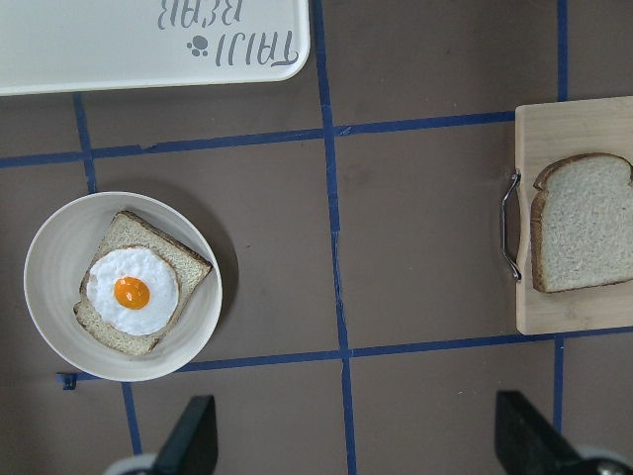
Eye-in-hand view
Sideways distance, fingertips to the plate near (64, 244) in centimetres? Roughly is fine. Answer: 27 cm to the left.
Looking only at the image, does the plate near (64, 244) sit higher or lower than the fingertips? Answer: Higher.
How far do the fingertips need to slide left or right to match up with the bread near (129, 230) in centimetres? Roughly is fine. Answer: 20 cm to the left.
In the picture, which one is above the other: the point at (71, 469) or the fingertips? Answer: The fingertips.
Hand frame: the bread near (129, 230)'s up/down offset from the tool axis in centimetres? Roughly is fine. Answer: 3 cm up.
